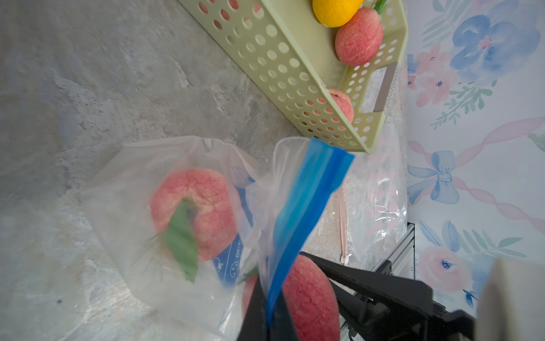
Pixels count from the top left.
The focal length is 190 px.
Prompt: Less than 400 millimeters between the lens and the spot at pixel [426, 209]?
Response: no

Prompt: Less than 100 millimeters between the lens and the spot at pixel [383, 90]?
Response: no

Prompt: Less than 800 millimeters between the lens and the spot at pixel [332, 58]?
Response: yes

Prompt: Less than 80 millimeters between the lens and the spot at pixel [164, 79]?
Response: no

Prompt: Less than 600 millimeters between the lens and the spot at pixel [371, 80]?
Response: yes

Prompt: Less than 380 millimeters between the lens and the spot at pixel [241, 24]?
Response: yes

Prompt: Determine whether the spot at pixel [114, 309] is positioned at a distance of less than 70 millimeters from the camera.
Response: no

